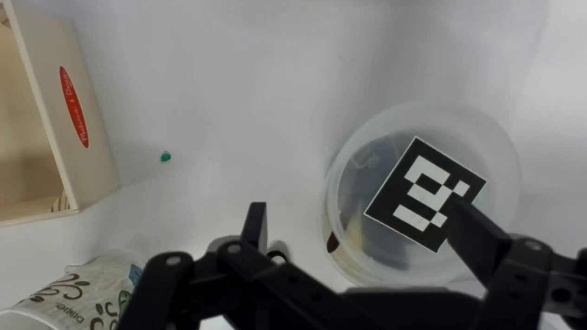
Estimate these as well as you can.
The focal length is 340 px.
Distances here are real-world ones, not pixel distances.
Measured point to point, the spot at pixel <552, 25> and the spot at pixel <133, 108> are 34.2 cm apart.
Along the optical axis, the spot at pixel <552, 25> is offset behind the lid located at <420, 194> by 6.0 cm.
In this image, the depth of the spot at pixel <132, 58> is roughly 26.4 cm.
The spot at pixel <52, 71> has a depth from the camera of 22.1 cm.
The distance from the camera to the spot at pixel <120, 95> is 26.9 cm.
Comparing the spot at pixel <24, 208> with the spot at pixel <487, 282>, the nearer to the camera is the spot at pixel <487, 282>.
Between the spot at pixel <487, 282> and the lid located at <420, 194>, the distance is 8.8 cm.
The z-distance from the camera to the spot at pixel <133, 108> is 27.2 cm.
